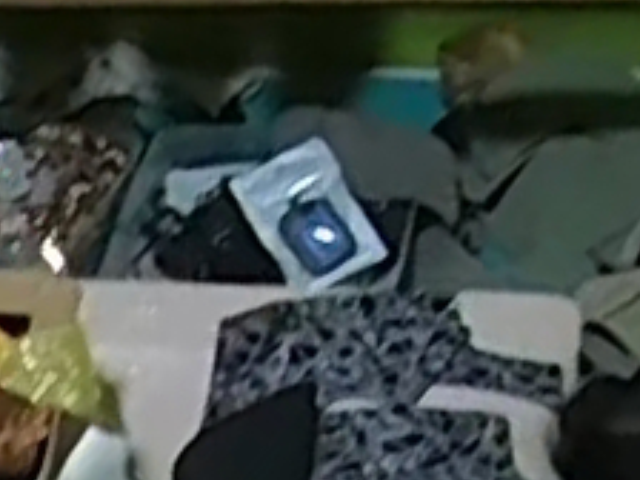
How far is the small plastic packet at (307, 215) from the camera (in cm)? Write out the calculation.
Edges: (271, 157), (343, 282)
Actual size ≈ 9.6 cm
Size in the image = √((343 - 271)² + (282 - 157)²) = 144 px
Focal length ≈ 1690 px
Distance = focal length · actual size / size in the image = 1690 · 9.6 / 144 = 112.7 cm
